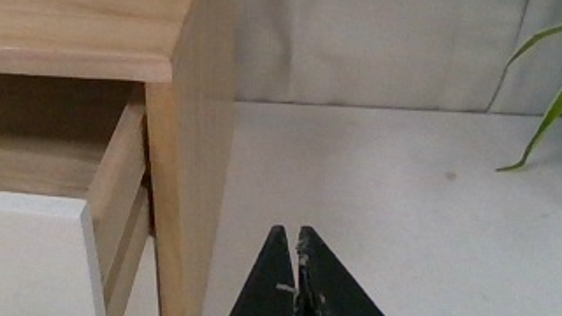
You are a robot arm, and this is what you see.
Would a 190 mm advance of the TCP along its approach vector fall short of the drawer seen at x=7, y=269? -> No.
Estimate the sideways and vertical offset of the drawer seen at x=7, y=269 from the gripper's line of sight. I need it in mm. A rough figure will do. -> 77 mm to the left / 97 mm down.
